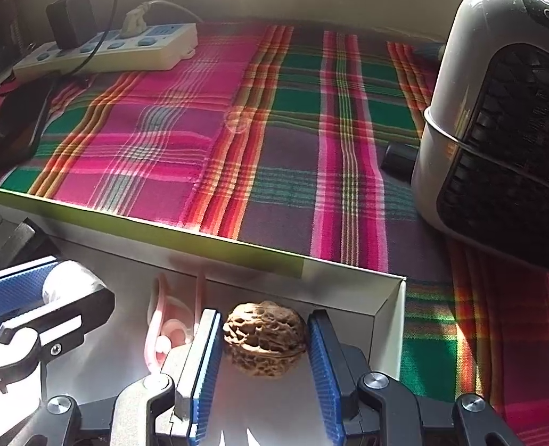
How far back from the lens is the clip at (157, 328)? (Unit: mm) about 115 mm
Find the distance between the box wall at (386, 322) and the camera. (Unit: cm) about 11.5 cm
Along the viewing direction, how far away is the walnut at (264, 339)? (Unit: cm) about 10.6 cm
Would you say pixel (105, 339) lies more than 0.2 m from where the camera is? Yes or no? no
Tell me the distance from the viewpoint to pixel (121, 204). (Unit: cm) about 17.7 cm
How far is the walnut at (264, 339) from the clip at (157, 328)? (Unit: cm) about 4.3 cm
